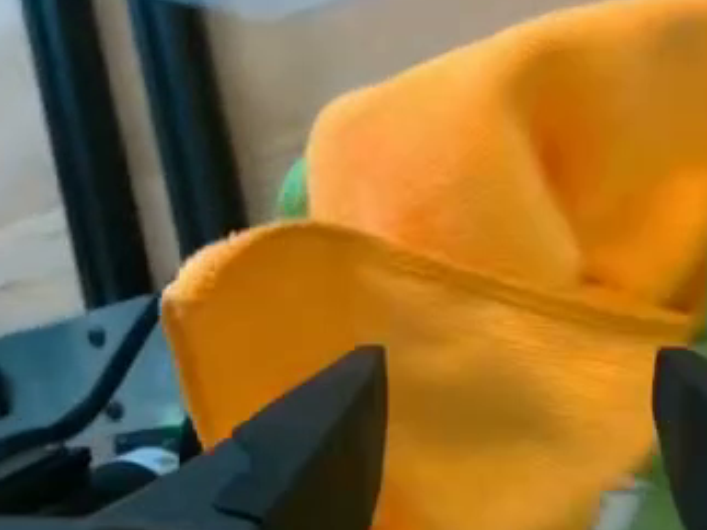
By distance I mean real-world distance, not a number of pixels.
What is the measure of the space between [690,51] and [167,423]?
23.0 cm

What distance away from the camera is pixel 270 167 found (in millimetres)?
288

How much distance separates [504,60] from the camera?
159 millimetres

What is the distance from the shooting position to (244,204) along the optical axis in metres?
0.29

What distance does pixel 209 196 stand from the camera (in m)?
0.29

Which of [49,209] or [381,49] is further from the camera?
[49,209]

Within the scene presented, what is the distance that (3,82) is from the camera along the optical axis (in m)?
0.35

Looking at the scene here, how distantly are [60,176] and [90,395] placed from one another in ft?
0.31

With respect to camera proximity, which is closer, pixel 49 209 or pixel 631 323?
pixel 631 323

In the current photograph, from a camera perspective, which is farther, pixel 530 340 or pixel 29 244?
pixel 29 244

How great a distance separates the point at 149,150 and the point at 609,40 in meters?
0.22

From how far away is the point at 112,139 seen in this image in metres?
0.32

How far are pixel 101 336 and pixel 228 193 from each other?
0.263ft

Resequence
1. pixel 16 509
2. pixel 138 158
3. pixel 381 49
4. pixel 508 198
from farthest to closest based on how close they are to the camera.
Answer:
pixel 138 158, pixel 381 49, pixel 16 509, pixel 508 198

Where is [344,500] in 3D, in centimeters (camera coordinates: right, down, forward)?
(-0.1, 2.6, 8.0)

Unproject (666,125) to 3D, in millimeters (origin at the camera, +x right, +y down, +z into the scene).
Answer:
(80, -36, 172)

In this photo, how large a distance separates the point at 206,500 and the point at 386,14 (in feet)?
0.74

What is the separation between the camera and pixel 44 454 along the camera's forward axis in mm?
229

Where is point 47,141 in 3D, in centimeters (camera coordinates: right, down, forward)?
(-13.4, -5.5, 34.0)

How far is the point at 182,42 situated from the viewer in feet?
0.96

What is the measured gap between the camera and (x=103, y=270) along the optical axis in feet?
1.04

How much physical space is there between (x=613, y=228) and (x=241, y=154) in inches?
6.48

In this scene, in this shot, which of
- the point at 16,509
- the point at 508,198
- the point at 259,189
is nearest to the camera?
the point at 508,198
